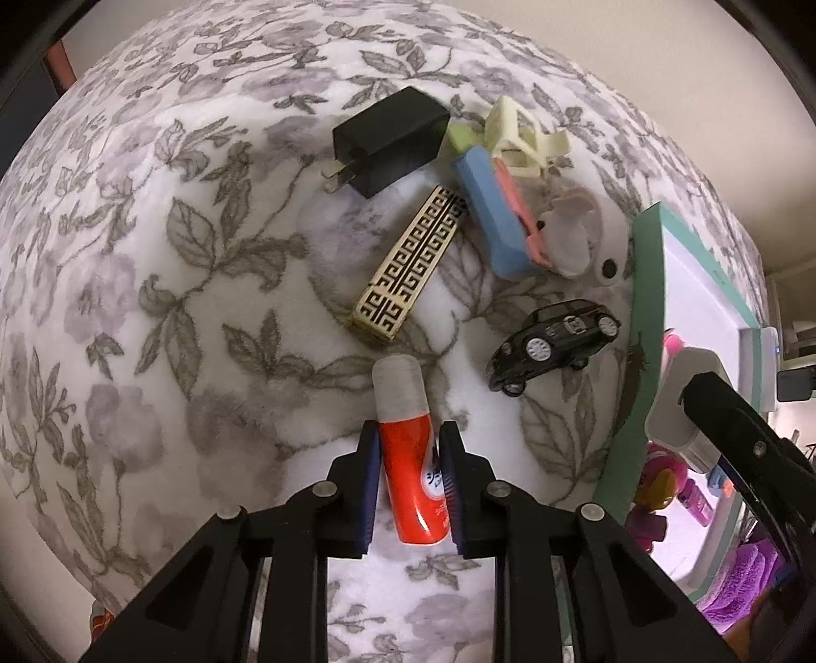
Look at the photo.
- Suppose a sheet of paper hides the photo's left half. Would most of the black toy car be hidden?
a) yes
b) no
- b) no
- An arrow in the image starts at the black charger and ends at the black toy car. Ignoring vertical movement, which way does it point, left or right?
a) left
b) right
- b) right
